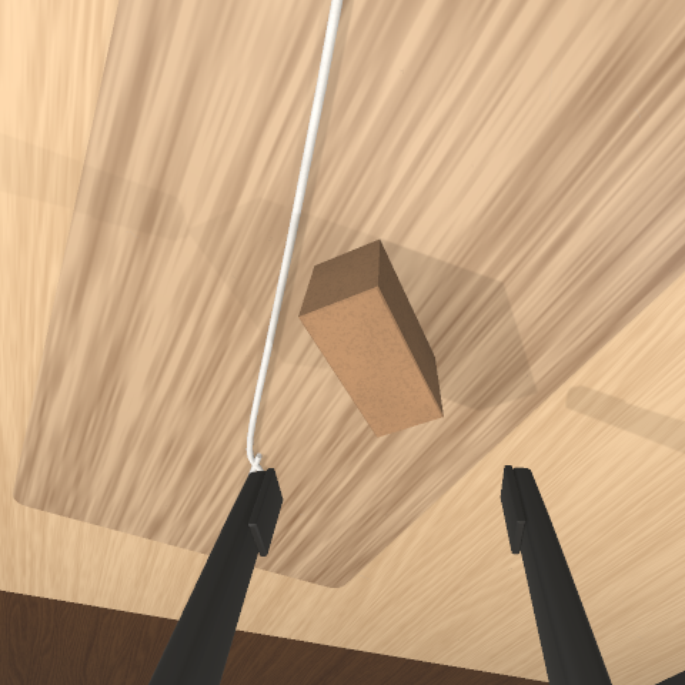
1. What left-right shift would put the TCP in line with the box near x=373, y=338?
Left by 1.0 centimetres.
2. Please report the distance between the lens and the box.
19.2 centimetres.
